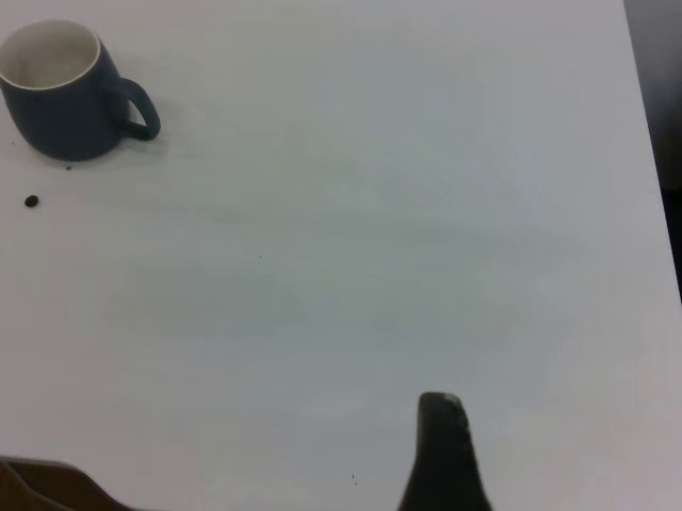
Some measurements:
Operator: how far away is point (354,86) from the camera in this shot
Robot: 609 millimeters
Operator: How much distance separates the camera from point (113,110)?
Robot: 525 millimeters
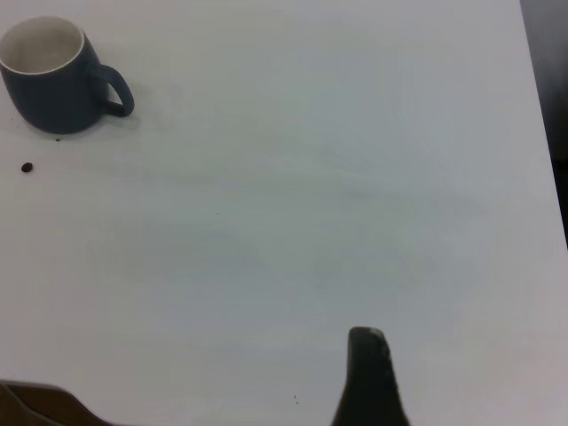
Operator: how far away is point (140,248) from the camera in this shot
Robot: 500 millimeters
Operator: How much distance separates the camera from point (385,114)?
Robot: 584 millimeters
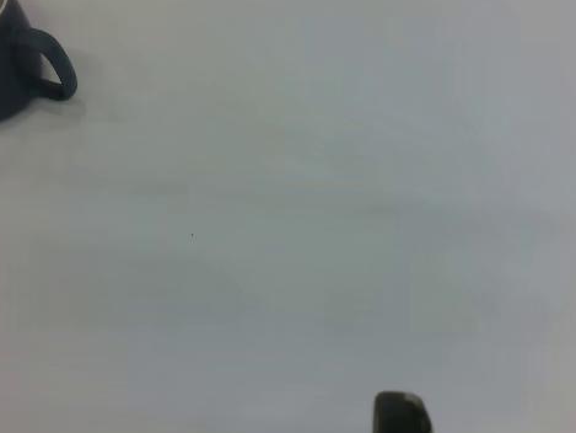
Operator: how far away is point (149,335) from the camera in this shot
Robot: 480 millimeters
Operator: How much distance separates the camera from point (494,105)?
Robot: 588 millimeters
